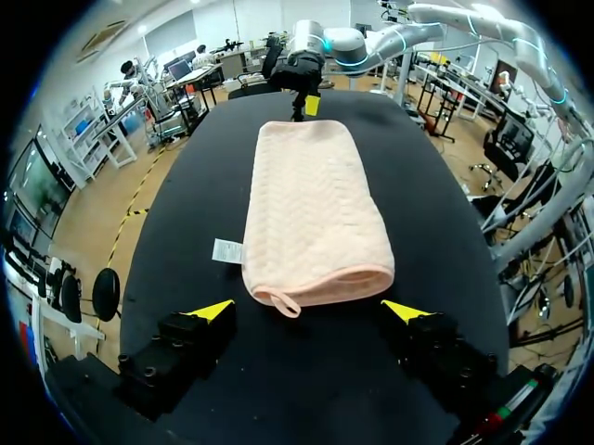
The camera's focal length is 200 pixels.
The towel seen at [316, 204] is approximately 17.3 centimetres in width.
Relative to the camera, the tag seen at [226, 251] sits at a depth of 24.1 centimetres.
